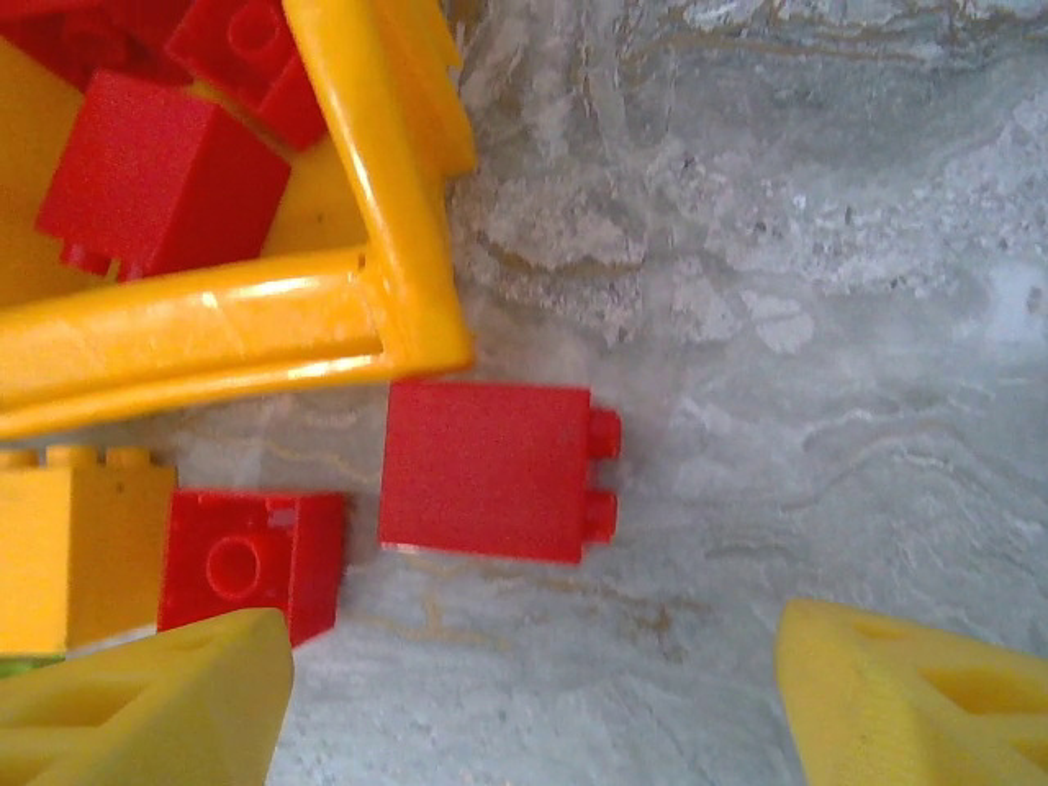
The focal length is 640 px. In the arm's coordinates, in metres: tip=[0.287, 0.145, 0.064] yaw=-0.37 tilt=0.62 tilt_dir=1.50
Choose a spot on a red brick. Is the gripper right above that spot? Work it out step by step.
Red brick: pixel (487, 470)
Going straight down, the gripper lands at: (579, 586)
Error right in the image ≈ -0.012 m
Error up in the image ≈ 0.024 m
Image right, in the arm's axes = (cos(yaw), sin(yaw)) = (cos(-0.37), sin(-0.37)) = (0.932, -0.362)
Image up, in the arm's axes = (-sin(yaw), cos(yaw)) = (0.362, 0.932)
Move = error right · image right + error up · image up = -0.012 · (0.932, -0.362) + 0.024 · (0.362, 0.932) = (-0.002, 0.027) m
Target = tip + move = (0.287, 0.145) + (-0.002, 0.027) = (0.285, 0.172) m
Length of the move = √((-0.002)² + 0.027²) = 0.027 m
Lined up (within 0.02 m)? 0.027 ≥ 0.02, so no
